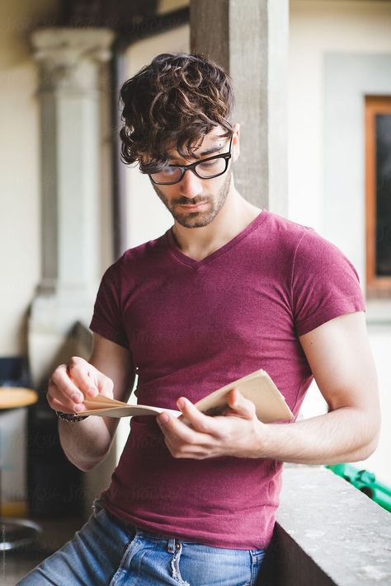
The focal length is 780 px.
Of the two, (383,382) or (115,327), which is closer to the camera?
(115,327)

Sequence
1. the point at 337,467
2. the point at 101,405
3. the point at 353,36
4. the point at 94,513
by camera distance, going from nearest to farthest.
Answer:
the point at 101,405, the point at 94,513, the point at 337,467, the point at 353,36

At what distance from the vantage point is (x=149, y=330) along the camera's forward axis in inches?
60.6

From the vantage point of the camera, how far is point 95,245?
16.2 feet

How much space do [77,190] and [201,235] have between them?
3.40 m

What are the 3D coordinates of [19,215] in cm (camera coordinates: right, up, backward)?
(-113, 50, -500)

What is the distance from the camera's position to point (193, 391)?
147 centimetres

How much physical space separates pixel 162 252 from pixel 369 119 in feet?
11.1

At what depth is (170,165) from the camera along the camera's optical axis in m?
1.49

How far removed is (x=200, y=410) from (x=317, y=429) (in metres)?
0.23

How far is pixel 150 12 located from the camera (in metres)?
4.53

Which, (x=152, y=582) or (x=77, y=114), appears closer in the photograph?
(x=152, y=582)

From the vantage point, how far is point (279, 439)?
127 centimetres

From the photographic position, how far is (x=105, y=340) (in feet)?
5.53

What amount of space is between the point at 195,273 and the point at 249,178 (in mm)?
474

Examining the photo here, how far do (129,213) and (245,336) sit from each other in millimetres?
3460

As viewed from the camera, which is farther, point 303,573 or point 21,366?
point 21,366

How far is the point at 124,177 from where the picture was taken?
4.79m

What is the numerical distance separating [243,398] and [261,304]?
0.97 ft

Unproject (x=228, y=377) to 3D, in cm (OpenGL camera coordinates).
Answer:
(6, -16, -144)

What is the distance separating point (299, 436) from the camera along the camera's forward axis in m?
1.31

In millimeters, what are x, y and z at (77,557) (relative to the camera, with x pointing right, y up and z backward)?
(-233, -525, -1548)

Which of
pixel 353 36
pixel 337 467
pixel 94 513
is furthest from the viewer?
pixel 353 36
